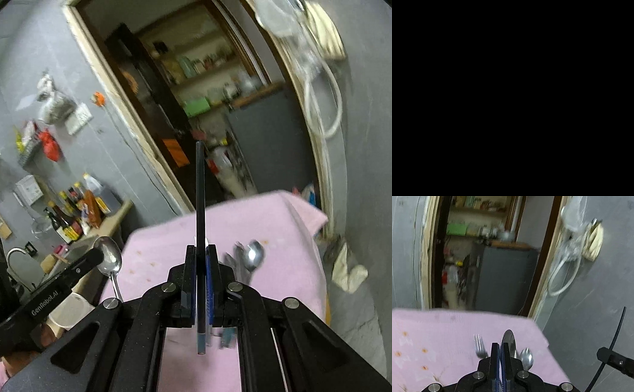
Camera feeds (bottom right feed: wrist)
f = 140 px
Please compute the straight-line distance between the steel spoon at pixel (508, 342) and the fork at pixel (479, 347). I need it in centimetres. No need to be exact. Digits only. 22
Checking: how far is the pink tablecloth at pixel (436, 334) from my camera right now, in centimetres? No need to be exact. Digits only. 30
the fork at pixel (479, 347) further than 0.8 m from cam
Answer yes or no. no
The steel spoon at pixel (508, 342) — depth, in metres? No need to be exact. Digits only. 0.13
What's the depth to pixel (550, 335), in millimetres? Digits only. 959
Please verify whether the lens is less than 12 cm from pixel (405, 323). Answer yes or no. no
